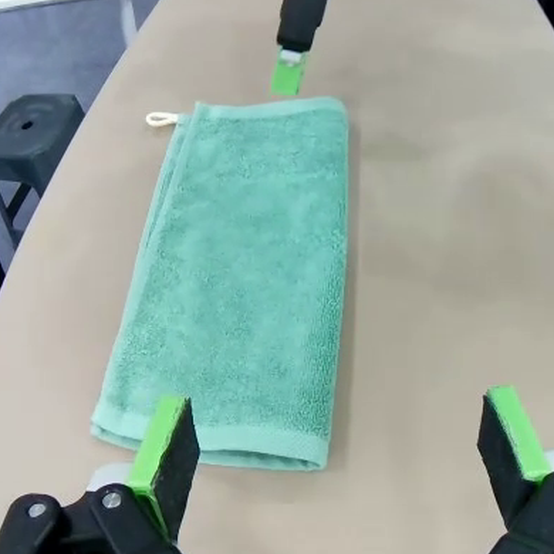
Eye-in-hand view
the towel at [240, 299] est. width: 17.2 centimeters.
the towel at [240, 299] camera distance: 39.0 centimeters.
